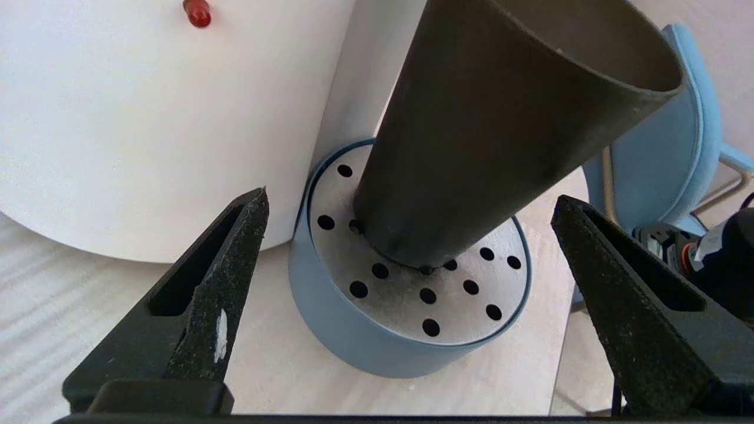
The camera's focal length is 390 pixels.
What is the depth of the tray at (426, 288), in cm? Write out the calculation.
Physical size ≈ 10.7 cm
Edge pixels: (297, 216), (505, 332)
Size in the image = sqrt((505 - 297)^2 + (332 - 216)^2) = 238 px
Depth = focal length * physical size / size in the image = 390 * 10.7 / 238 = 17.5 cm
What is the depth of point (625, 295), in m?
0.084
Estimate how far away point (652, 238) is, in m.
0.432
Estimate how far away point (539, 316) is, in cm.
24.7
